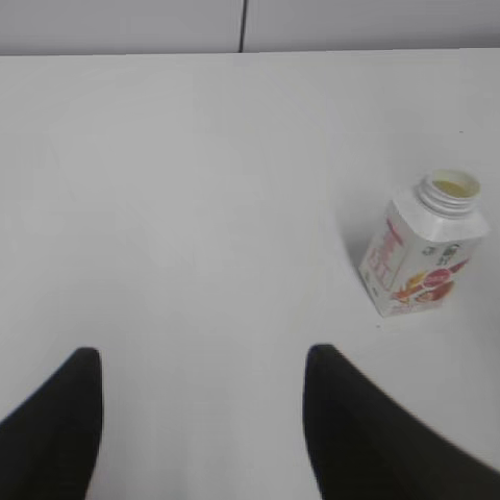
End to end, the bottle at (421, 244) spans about 12.2 cm.
